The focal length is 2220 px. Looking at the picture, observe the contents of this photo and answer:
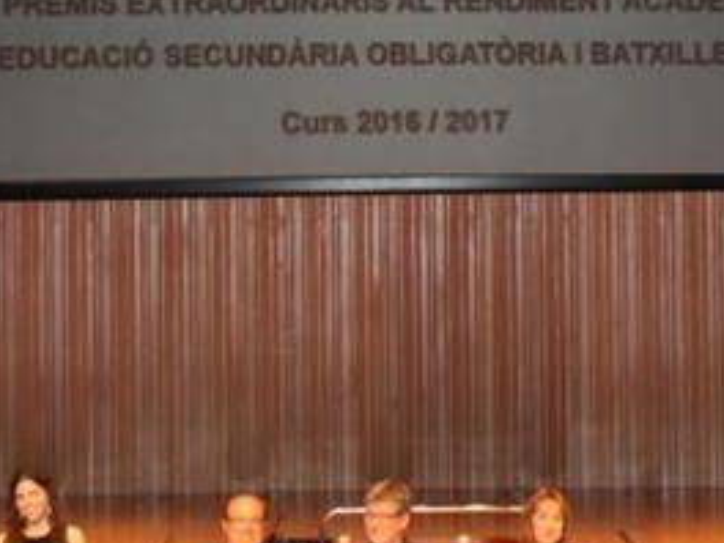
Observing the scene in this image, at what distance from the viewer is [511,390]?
12913 mm

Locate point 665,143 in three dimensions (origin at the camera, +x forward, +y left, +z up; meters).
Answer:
(10.30, -1.41, 0.59)

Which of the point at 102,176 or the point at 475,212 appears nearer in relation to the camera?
the point at 102,176

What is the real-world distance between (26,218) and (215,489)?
193cm

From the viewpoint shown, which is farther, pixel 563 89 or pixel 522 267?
pixel 522 267

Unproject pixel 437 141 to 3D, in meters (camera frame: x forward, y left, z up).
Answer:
(10.25, -0.35, 0.60)

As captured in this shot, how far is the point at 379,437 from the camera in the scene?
1291 cm

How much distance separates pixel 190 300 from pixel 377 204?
1.22 metres

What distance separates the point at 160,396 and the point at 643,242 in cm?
295

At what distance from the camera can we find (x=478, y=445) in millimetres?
12889

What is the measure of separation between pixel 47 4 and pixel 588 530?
371 centimetres

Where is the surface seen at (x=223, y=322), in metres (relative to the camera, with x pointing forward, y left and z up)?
(12.93, 0.81, -0.29)

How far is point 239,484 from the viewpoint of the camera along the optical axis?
13.0 meters

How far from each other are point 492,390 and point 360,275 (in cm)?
102

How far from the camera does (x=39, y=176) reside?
404 inches

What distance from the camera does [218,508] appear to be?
12284 millimetres

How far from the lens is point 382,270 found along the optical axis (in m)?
12.9

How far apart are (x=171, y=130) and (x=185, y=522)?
2.35 m

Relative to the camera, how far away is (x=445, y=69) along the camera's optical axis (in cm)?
1025

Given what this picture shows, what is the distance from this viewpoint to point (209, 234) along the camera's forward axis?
1295 cm
